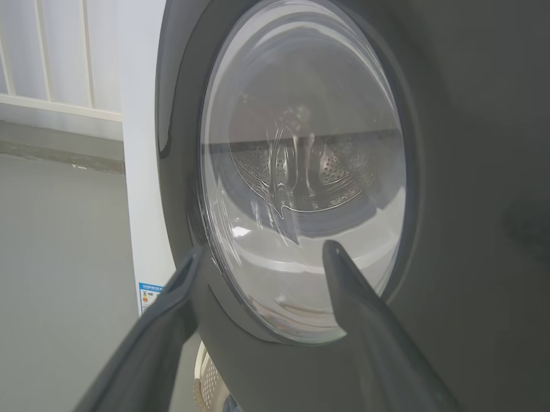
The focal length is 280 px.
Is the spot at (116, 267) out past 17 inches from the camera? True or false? True.
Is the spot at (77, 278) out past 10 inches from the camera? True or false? True.
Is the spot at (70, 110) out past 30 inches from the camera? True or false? True.
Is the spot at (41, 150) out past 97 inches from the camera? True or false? False.
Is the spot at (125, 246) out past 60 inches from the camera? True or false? False.
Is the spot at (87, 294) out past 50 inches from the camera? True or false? False.
